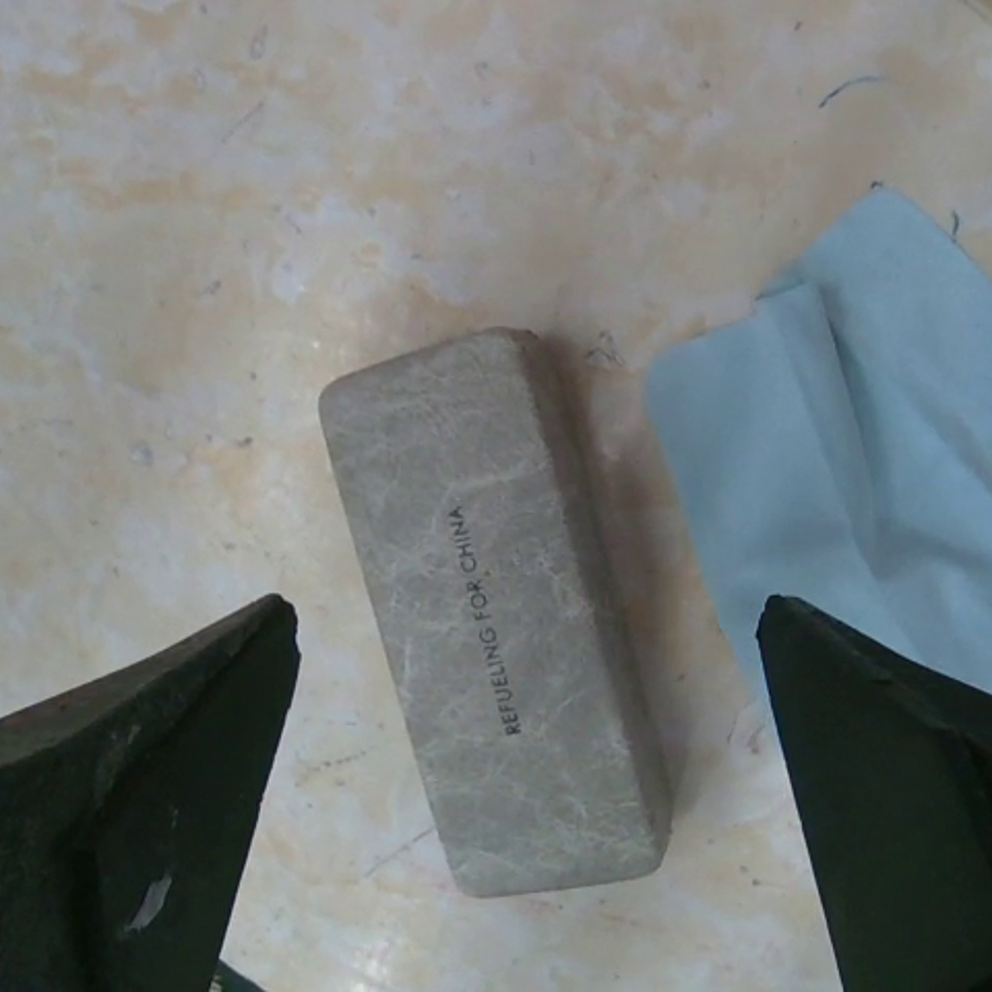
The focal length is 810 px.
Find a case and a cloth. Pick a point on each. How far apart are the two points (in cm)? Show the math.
Case: at (492, 621), depth ≈ 22.7 cm
Cloth: at (926, 497), depth ≈ 22.7 cm
Offset across the image ≈ 12.7 cm
Depth offset = 22.7 - 22.7 = 0.0 cm
Total distance = √(offset across the image² + depth offset²) = √(12.7² + 0.0²) = 12.7 cm
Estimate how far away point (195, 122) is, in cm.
27.2
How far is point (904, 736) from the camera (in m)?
0.09
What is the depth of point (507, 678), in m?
0.23
